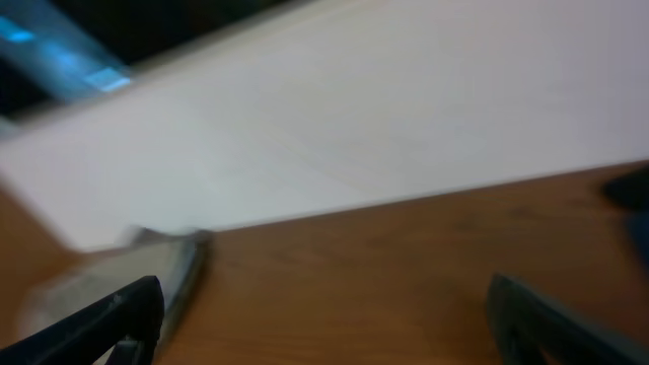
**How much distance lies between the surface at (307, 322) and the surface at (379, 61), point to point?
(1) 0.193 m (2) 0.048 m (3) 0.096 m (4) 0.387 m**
4

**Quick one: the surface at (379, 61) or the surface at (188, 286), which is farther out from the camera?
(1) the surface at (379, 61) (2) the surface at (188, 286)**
2

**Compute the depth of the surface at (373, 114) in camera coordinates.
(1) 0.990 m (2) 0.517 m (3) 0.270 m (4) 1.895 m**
2

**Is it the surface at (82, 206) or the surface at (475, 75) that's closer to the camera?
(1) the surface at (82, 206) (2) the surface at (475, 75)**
2

